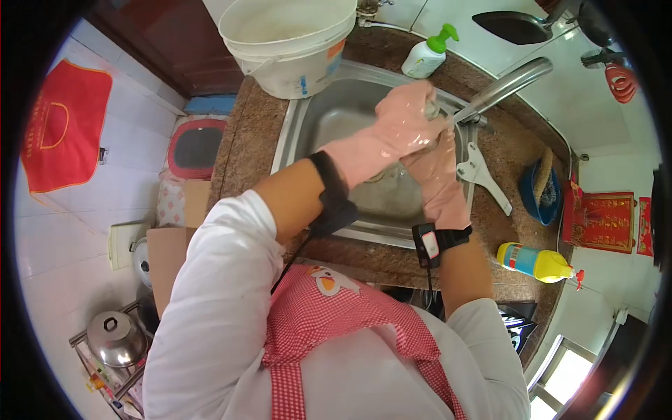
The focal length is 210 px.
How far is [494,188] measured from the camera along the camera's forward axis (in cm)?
43.9

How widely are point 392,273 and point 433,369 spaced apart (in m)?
0.278

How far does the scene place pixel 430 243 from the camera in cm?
29.8

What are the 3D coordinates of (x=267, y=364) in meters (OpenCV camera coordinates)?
(-0.055, 0.106, 0.124)

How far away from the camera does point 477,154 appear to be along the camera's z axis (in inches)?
16.91

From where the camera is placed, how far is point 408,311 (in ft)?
0.862

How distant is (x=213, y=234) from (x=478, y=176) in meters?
0.532

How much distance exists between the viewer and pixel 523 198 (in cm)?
46.5

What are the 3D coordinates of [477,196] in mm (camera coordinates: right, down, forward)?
(330, -55, 444)

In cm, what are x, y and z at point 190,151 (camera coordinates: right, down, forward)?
(-99.8, -44.8, 110.2)

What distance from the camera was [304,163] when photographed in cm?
22.8

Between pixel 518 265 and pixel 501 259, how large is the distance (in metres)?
0.071

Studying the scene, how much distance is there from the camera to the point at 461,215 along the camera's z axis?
0.292 metres

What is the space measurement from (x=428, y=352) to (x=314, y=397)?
0.440 feet

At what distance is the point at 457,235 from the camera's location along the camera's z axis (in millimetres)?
295

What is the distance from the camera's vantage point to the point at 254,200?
0.656 ft

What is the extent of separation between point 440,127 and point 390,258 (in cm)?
27.7
